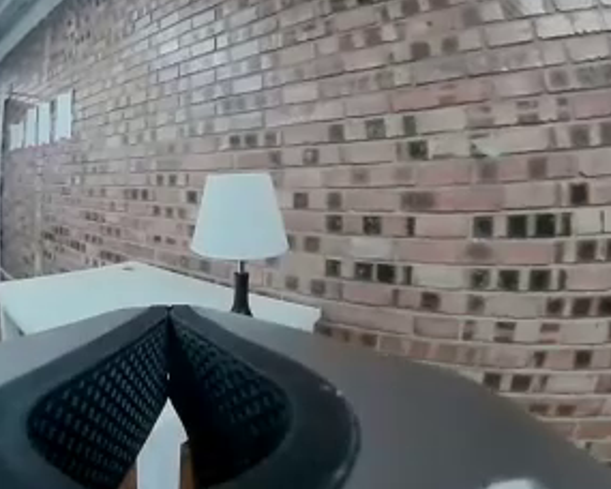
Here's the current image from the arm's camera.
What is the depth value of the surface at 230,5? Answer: Roughly 90.0 cm.
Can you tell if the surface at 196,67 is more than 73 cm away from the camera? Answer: Yes
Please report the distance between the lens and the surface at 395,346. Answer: 90.8 cm or so.
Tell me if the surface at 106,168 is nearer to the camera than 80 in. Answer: Yes
